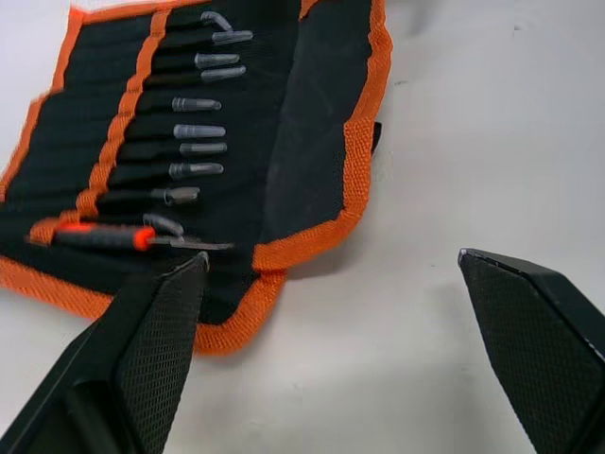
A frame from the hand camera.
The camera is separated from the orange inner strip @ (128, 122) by 18.4 centimetres.
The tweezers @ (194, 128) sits 17.2 centimetres from the camera.
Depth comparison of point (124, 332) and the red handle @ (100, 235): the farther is the red handle @ (100, 235).
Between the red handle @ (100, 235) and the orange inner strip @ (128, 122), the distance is 7.1 centimetres.
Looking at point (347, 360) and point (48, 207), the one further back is point (48, 207).
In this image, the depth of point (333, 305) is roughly 13.0 centimetres.
